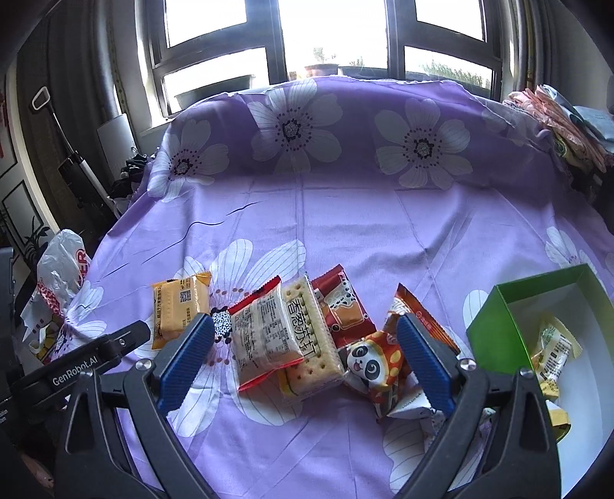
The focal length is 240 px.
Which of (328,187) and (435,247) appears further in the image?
(328,187)

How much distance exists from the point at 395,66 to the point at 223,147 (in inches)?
36.09

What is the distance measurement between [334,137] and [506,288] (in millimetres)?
441

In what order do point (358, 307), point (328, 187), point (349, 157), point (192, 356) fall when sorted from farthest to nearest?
point (349, 157) → point (328, 187) → point (358, 307) → point (192, 356)

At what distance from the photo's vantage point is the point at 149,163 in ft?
1.524

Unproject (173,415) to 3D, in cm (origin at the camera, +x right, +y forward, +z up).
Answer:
(-12.1, 14.7, -14.8)

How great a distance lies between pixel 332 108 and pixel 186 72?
39.63 inches

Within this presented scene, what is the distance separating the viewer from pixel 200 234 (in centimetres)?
32.3

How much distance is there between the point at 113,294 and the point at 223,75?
3.776 ft

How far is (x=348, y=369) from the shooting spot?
0.508 ft

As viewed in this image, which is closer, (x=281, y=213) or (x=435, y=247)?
(x=435, y=247)

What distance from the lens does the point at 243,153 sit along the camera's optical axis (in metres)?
0.503

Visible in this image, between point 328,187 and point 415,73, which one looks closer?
point 328,187

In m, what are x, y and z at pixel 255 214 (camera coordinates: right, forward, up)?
(-0.085, 0.372, 0.058)

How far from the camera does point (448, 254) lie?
0.268 meters

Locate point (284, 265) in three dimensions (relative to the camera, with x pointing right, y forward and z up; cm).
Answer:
(-2.8, 28.7, -1.8)

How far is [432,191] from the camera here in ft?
1.262

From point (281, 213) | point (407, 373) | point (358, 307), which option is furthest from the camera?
point (281, 213)

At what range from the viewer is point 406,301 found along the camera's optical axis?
181 millimetres

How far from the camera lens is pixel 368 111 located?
0.437 meters

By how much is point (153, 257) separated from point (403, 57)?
4.032 feet

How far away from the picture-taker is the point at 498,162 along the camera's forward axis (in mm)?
374

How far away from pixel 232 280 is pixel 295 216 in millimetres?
140
